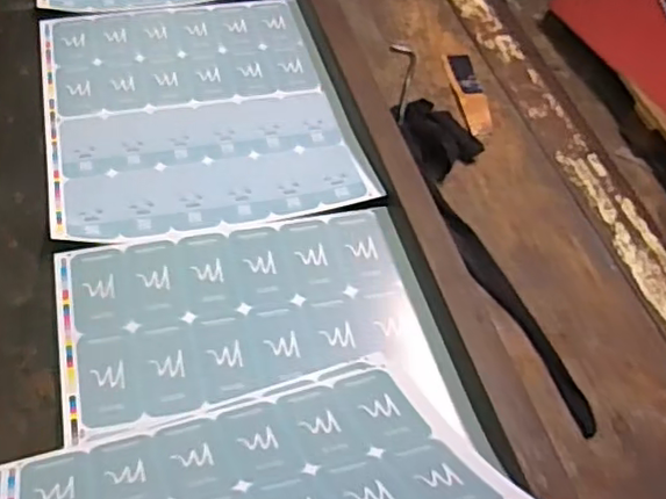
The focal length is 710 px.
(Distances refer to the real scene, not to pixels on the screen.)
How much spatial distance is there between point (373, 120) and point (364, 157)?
0.155 ft

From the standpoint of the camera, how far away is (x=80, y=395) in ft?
2.04

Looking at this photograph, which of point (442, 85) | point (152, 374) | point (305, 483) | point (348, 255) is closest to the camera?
point (305, 483)

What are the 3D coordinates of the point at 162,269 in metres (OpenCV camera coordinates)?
(-0.174, 0.021, 0.707)

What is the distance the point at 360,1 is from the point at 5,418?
72.8cm

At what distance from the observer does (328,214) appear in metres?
0.78

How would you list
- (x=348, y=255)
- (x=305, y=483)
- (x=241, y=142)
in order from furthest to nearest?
(x=241, y=142) → (x=348, y=255) → (x=305, y=483)

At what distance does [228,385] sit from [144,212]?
0.22m

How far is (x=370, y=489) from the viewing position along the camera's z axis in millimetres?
536

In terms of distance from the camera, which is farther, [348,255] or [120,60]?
[120,60]

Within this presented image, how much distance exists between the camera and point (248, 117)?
850mm

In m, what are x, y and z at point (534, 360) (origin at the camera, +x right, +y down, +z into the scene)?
(0.189, 0.105, 0.713)

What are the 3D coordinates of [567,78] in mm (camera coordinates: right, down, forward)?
(705, -523, 2234)

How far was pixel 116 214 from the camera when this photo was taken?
0.73 m

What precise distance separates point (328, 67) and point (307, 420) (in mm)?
473

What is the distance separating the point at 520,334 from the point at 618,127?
1545 millimetres

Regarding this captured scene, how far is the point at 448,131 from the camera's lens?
84.6 cm

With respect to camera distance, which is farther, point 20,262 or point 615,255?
point 615,255

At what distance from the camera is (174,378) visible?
64.5 cm

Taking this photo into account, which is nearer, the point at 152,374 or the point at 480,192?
the point at 152,374

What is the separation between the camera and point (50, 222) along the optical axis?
714 mm

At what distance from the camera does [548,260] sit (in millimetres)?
788

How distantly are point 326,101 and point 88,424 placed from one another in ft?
1.57
